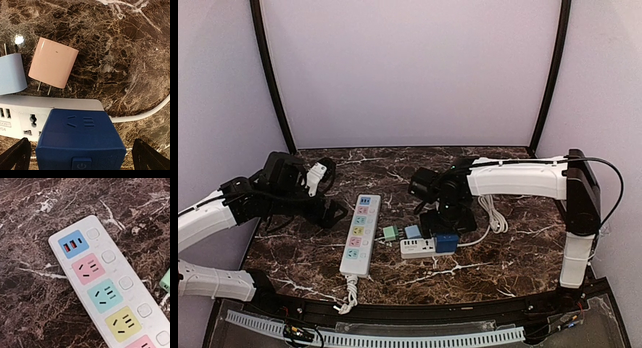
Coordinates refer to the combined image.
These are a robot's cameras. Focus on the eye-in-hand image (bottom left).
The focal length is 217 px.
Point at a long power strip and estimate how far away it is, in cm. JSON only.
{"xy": [123, 320], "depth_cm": 25.4}
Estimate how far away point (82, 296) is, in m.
0.264
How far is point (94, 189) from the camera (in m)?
0.368
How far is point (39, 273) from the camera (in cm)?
30.6
